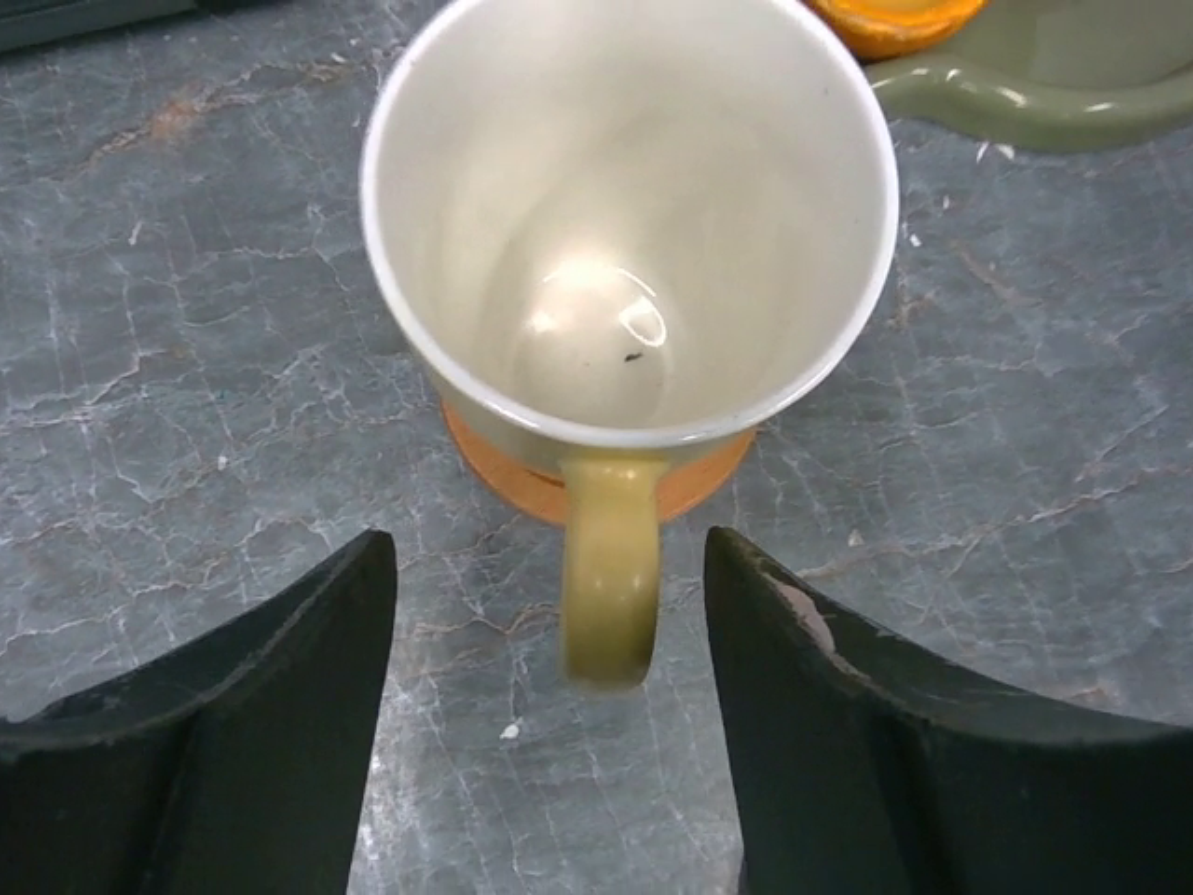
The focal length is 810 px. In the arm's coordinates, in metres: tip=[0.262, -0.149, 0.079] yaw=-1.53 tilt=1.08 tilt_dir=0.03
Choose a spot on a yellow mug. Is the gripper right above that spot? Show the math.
Yellow mug: pixel (629, 185)
Where the gripper would land: (546, 551)
Error right in the image ~ 0.017 m
Error up in the image ~ 0.071 m
Image right, in the arm's axes = (cos(yaw), sin(yaw)) = (cos(-1.53), sin(-1.53)) = (0.041, -0.999)
Image up, in the arm's axes = (-sin(yaw), cos(yaw)) = (0.999, 0.041)
Move = error right * image right + error up * image up = 0.017 * (0.041, -0.999) + 0.071 * (0.999, 0.041) = (0.072, -0.014) m
Target = tip + move = (0.262, -0.149) + (0.072, -0.014) = (0.334, -0.163) m
Distance to move = sqrt(0.072**2 + (-0.014)**2) = 0.073 m
Lined up (within 0.02 m)? 0.073 >= 0.02, so no
